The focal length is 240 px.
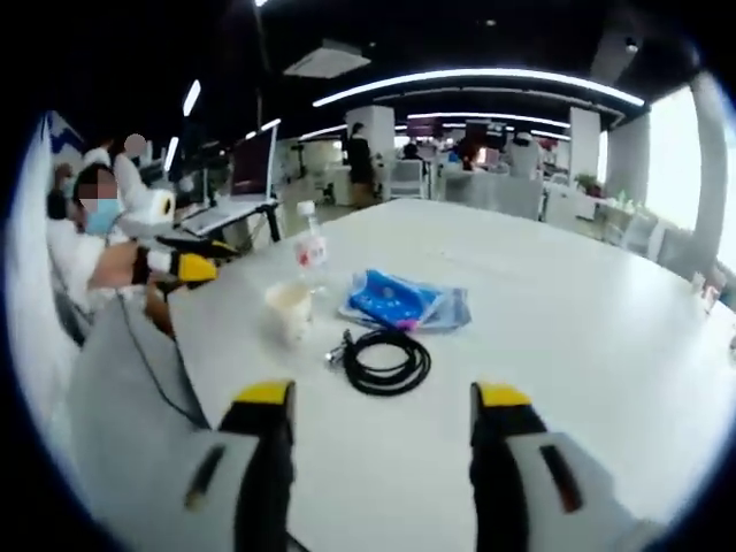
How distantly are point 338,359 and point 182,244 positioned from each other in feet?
0.950

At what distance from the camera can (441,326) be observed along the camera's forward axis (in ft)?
1.143

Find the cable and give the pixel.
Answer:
(385, 359)

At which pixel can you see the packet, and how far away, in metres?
(404, 303), 0.382 metres

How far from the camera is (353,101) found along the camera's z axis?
15.692 feet

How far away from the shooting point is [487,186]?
136.8cm

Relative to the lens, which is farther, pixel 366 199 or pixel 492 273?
pixel 366 199

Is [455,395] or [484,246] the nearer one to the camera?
[455,395]

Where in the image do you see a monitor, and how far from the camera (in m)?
(257, 166), 0.632 m

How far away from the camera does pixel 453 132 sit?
15.967 feet

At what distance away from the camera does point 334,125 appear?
5.299 m

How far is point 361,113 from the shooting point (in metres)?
4.998

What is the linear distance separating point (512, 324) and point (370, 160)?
364.6 centimetres

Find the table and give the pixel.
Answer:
(598, 345)

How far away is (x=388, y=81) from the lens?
10.913 feet

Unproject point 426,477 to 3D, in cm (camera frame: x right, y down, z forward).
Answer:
(4.5, 19.1, 16.9)

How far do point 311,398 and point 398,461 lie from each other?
12.9 cm

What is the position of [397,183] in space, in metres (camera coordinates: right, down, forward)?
(0.234, -1.226, 2.916)

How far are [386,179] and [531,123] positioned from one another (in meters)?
4.314

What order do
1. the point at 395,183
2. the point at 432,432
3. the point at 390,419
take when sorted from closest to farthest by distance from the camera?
the point at 432,432, the point at 390,419, the point at 395,183

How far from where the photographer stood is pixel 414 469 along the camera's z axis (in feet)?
0.584
